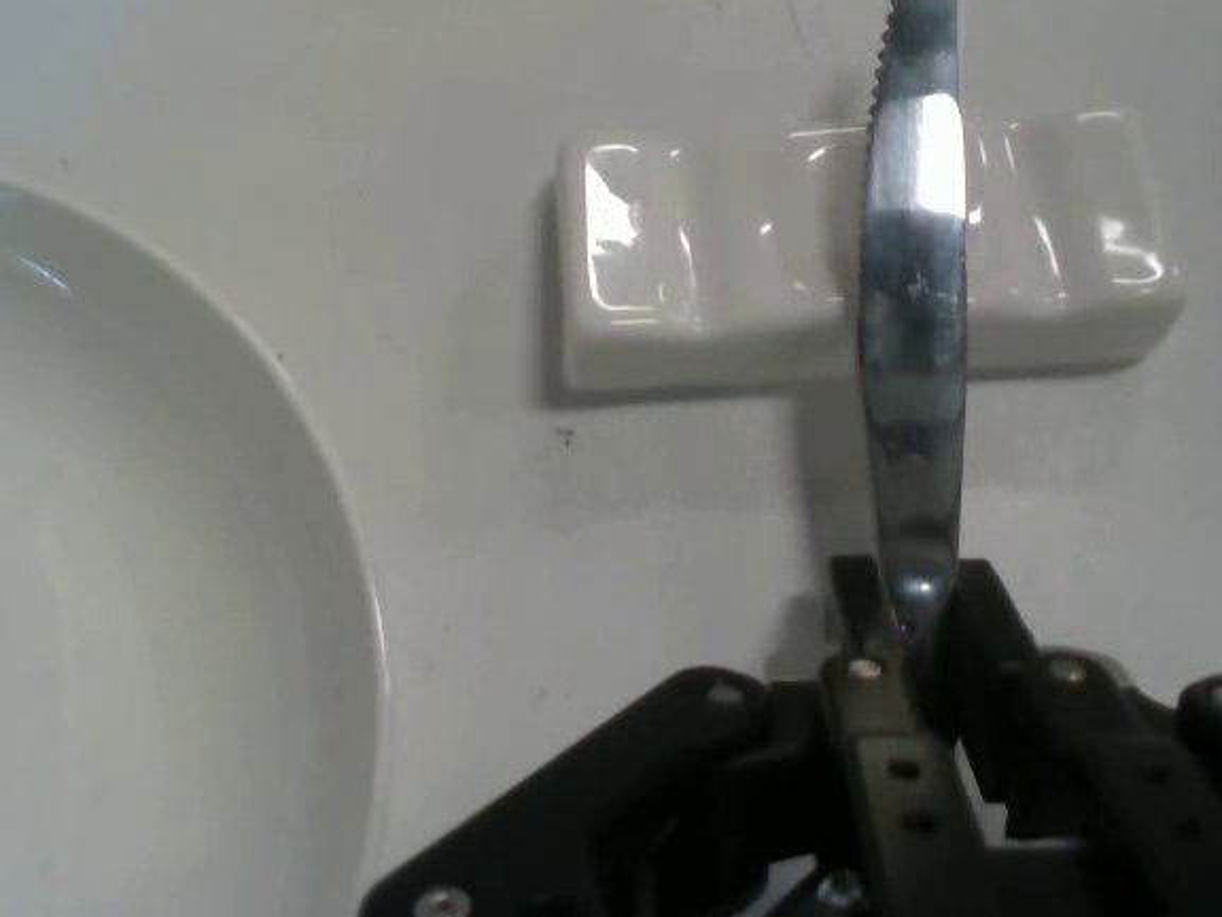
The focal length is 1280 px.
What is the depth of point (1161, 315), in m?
0.214
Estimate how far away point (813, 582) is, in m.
0.213
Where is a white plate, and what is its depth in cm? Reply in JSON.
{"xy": [151, 635], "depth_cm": 20.0}
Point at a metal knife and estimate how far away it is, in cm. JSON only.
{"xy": [915, 336], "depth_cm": 18.8}
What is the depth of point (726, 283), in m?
0.207
